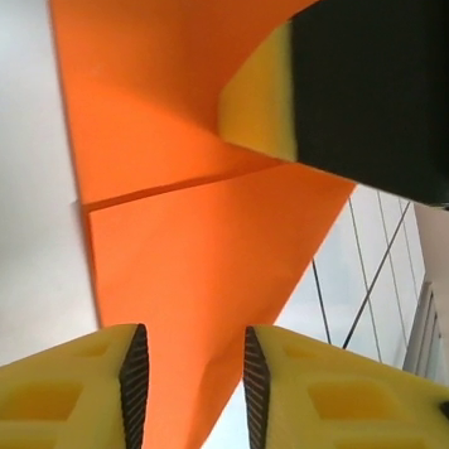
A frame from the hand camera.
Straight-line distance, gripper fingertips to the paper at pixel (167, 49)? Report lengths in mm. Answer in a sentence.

The separation between the fingertips and the paper at pixel (167, 49) measures 105 mm.

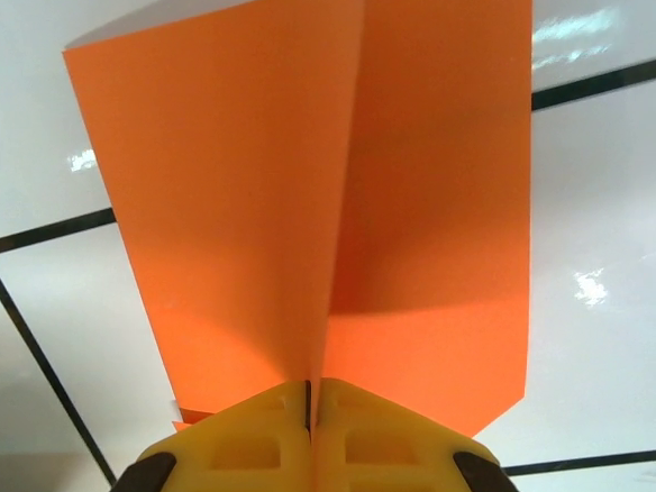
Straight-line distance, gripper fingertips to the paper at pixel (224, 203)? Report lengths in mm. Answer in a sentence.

The separation between the fingertips and the paper at pixel (224, 203) measures 48 mm.

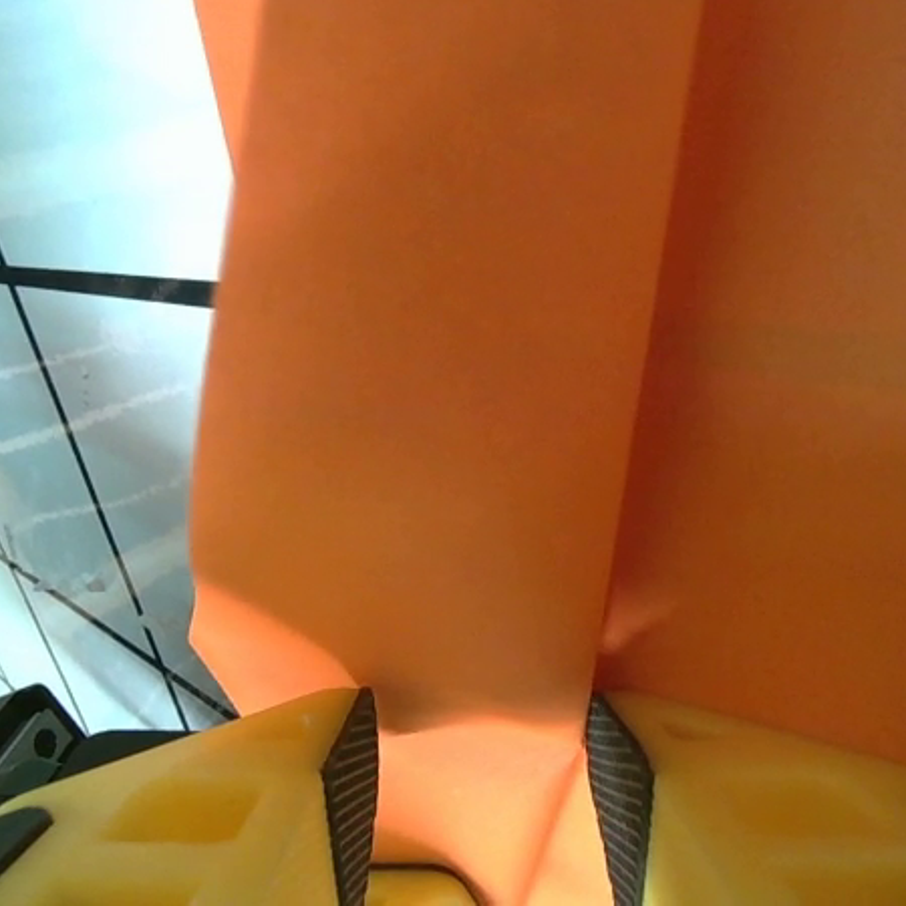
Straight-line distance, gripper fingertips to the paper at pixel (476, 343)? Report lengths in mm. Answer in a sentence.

The separation between the fingertips and the paper at pixel (476, 343) measures 45 mm.

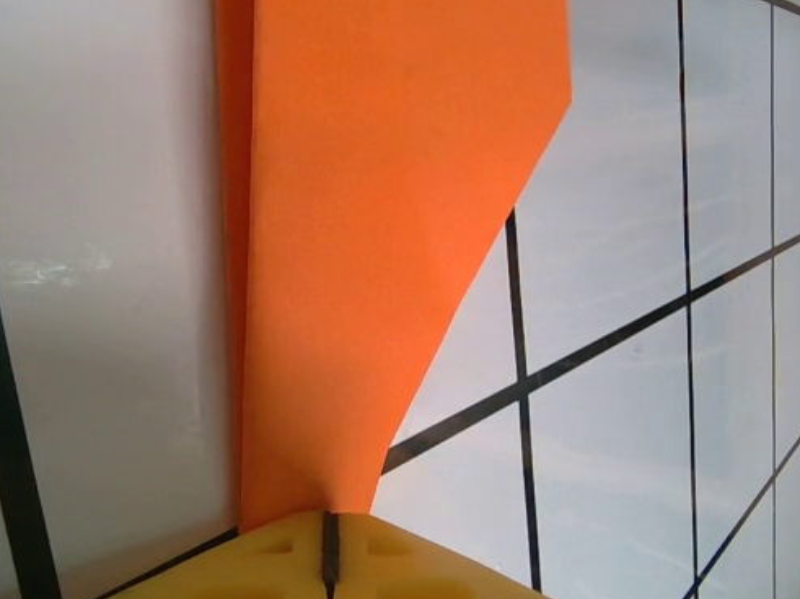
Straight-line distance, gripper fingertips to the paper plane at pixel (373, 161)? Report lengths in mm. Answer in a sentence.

The separation between the fingertips and the paper plane at pixel (373, 161) measures 58 mm.

